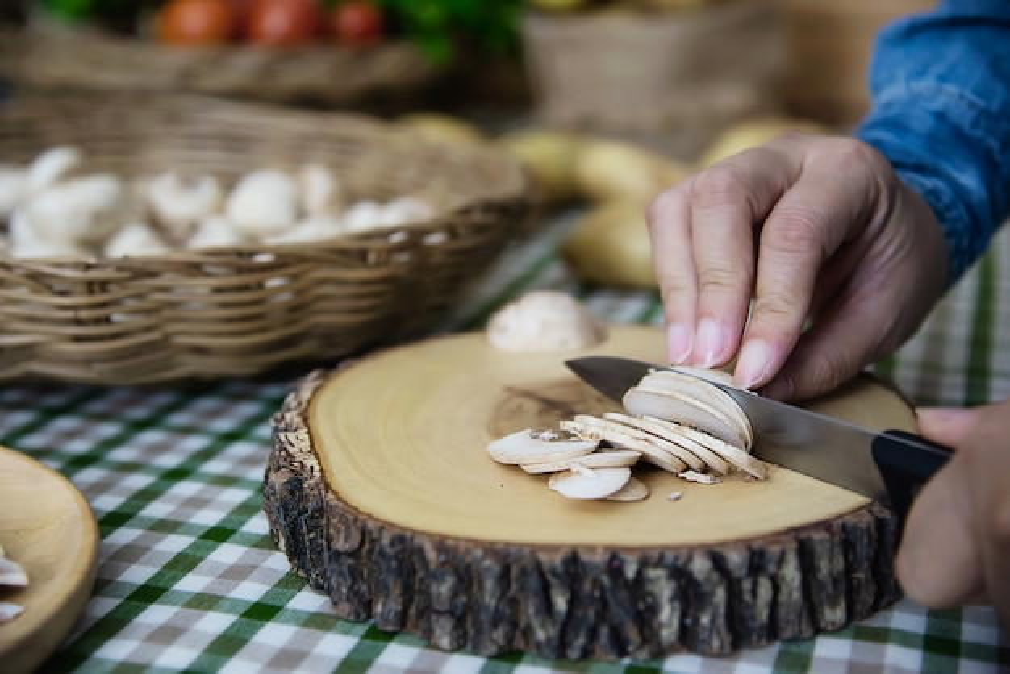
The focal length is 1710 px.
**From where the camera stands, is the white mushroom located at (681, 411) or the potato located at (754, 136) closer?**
the white mushroom

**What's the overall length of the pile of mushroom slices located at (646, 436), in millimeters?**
95 mm

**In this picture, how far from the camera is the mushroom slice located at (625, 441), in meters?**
0.626 m

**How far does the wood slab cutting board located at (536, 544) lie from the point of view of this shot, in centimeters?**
57.9 cm

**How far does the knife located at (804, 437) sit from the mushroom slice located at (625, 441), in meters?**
0.065 m

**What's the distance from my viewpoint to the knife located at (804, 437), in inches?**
24.4 in

